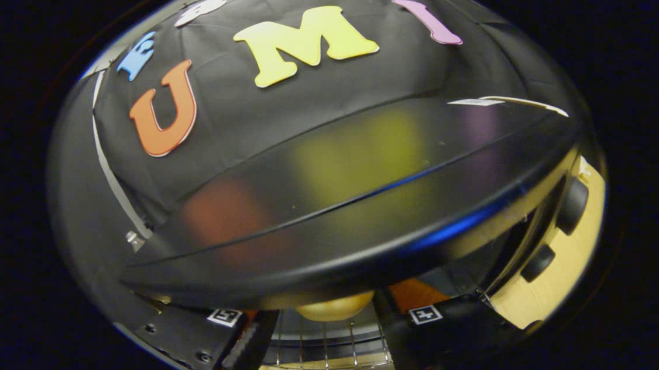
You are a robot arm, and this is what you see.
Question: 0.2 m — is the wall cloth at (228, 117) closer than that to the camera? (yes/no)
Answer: No

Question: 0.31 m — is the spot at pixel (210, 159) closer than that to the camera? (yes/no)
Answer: No

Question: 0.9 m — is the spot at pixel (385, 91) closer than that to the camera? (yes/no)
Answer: Yes

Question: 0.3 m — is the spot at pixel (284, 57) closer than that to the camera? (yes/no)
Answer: No

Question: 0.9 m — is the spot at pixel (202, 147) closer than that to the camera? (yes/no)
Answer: Yes

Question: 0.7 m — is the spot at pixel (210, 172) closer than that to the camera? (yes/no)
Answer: Yes

